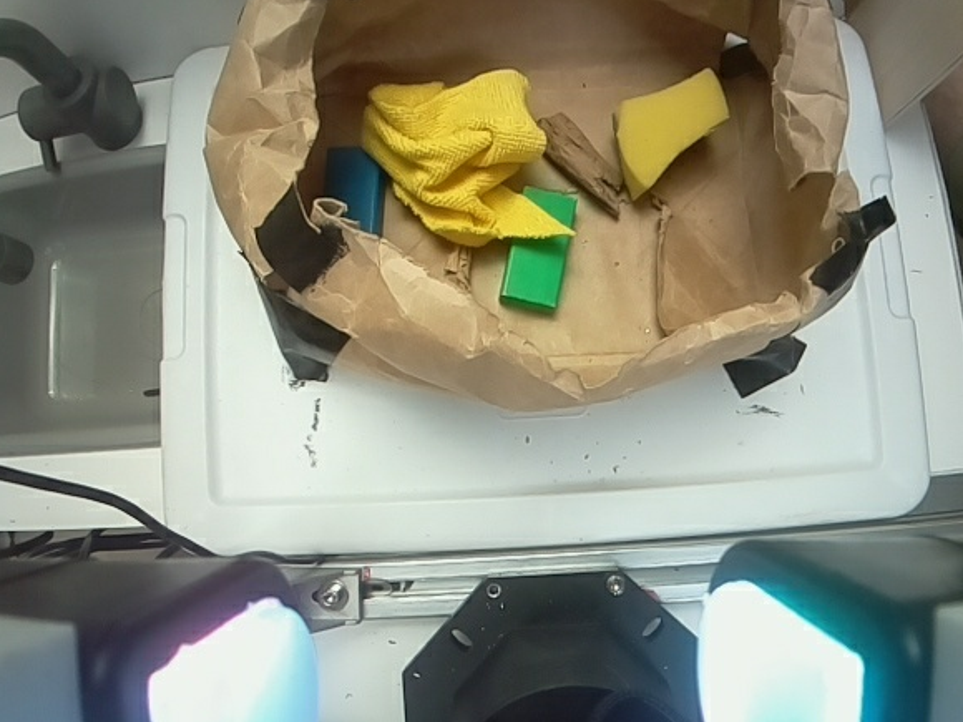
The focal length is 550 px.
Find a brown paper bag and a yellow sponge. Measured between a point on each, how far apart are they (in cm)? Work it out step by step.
Brown paper bag: pixel (679, 284), depth: about 28.3 cm
Yellow sponge: pixel (656, 125), depth: about 26.3 cm
Gap across the image: about 7.7 cm
Depth gap = 28.3 - 26.3 = 2.0 cm
Distance = sqrt(gap across the image^2 + depth gap^2) = sqrt(7.7^2 + 2.0^2) = 8.0 cm
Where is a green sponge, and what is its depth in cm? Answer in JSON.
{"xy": [535, 266], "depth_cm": 28.0}
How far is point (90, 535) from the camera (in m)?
0.307
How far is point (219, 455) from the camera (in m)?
0.294
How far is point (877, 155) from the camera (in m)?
0.294
